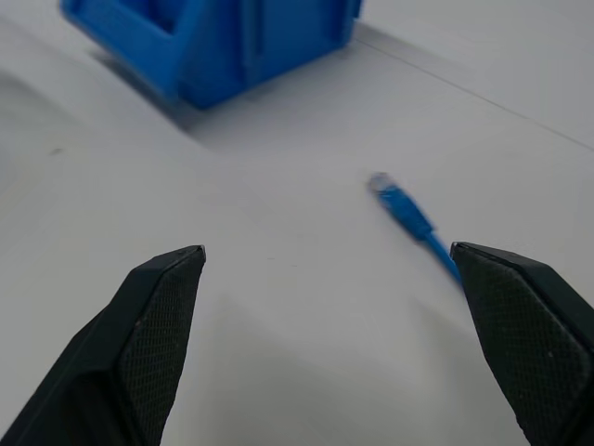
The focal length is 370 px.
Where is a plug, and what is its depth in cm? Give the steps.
Position in the image: (408, 212)
Edges: (410, 235), (428, 219)
Size in the image = sqrt((428 - 410)^2 + (235 - 219)^2) = 24 px
True size: about 1.1 cm
Depth = focal length * true size / size in the image = 370 * 1.1 / 24 = 17.0 cm
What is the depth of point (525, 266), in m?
0.075
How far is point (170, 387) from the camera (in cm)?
7.6
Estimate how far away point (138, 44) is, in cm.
19.6
